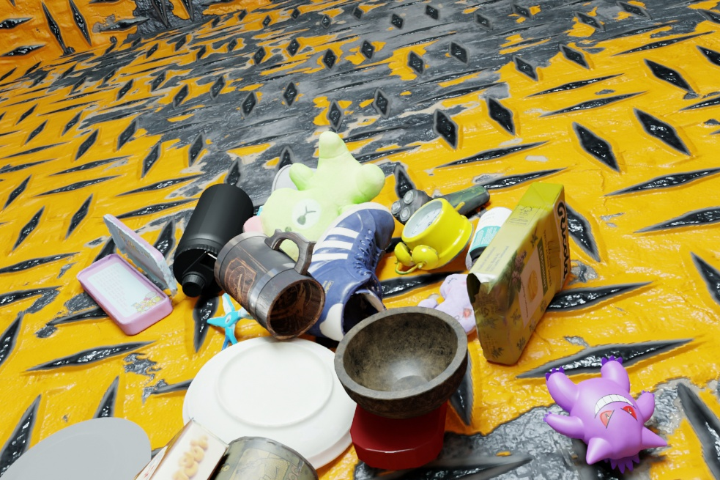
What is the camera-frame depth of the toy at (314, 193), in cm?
93.0
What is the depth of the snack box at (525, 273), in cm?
71.5
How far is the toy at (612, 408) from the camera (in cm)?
57.9
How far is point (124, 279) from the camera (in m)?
0.909
